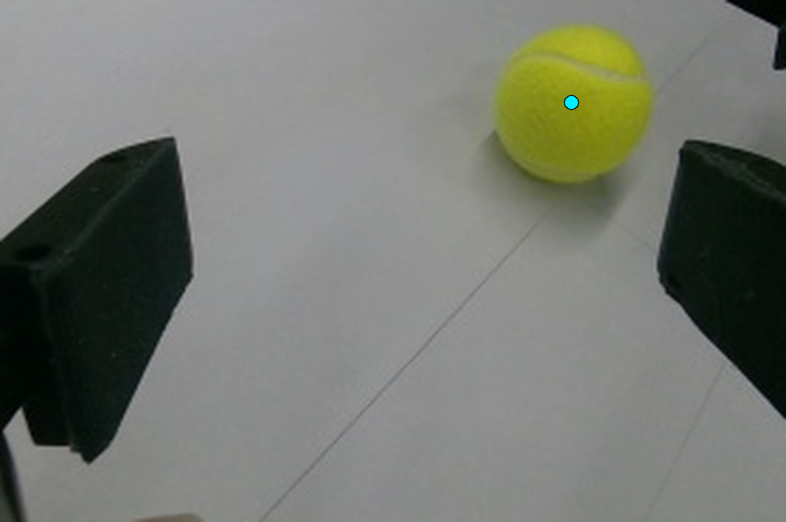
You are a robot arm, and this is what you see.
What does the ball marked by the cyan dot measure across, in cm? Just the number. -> 6.3
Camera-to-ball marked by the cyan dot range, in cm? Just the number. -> 23.9
